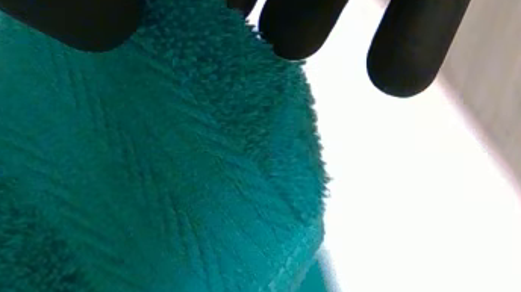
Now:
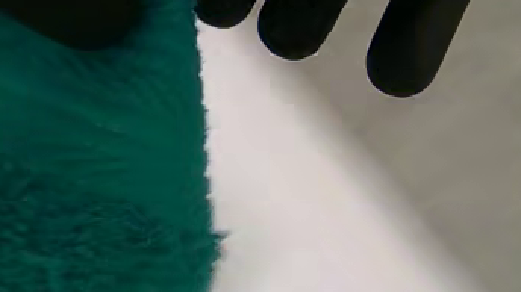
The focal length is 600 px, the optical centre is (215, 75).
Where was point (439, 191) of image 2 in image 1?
out of view
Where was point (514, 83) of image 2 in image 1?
out of view
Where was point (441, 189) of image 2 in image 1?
out of view
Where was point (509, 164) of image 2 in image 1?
out of view
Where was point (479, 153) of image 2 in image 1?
out of view
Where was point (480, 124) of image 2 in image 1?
out of view
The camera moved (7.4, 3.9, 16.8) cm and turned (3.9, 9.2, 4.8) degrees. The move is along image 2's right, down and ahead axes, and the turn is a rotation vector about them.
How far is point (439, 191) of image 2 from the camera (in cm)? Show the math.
Match in image 1: out of view, so can't triangulate
Estimated depth: about 50.2 cm
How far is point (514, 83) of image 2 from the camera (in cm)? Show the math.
Match in image 1: out of view, so can't triangulate
Estimated depth: about 46.6 cm
